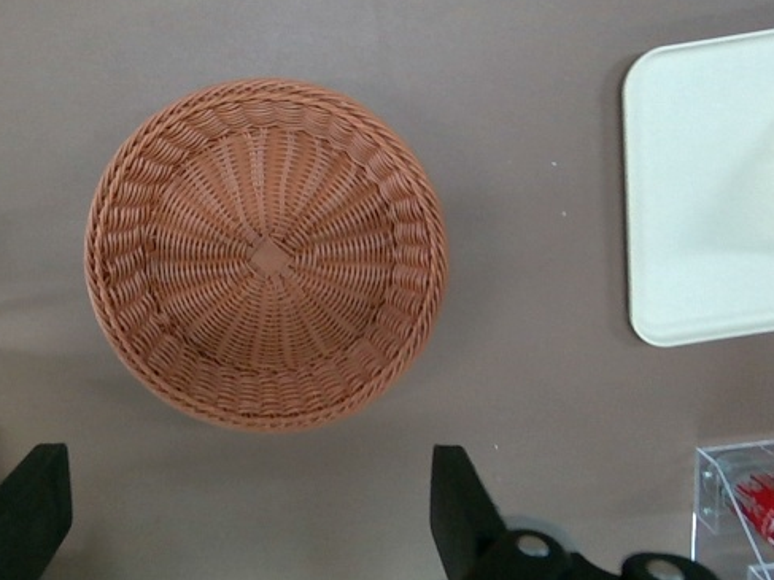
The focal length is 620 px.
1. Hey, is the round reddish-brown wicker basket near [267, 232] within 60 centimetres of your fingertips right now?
Yes
